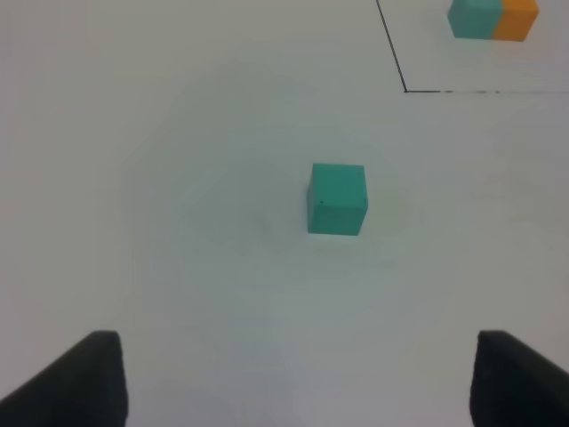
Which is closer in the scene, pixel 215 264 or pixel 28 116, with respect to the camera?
pixel 215 264

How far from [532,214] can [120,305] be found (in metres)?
0.335

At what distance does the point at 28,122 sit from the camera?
481 mm

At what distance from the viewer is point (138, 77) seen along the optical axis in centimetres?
52.2

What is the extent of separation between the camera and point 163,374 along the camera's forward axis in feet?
1.173

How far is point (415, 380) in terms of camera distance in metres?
0.366

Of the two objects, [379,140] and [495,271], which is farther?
[379,140]

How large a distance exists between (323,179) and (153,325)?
6.40 inches

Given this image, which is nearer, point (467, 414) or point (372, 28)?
point (467, 414)

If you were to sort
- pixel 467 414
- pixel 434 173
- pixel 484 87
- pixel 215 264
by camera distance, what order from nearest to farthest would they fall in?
pixel 467 414 → pixel 215 264 → pixel 434 173 → pixel 484 87

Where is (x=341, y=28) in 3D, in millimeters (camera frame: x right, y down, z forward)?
(63, -195, 584)

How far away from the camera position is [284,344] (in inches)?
14.76

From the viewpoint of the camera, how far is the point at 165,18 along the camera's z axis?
1.897 feet

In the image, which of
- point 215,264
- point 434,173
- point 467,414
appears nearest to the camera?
point 467,414

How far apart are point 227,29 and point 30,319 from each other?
35.0cm

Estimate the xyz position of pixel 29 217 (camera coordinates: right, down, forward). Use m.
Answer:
(-0.197, 0.005, 0.423)

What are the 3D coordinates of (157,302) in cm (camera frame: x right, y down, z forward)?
(-9.0, 6.5, 38.7)

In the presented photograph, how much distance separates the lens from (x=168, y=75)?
0.527 metres

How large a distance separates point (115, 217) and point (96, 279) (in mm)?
56

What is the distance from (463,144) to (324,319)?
22.1cm

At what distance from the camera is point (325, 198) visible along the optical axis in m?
0.401

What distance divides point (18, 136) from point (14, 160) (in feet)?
0.089

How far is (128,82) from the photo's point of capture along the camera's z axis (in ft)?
1.700
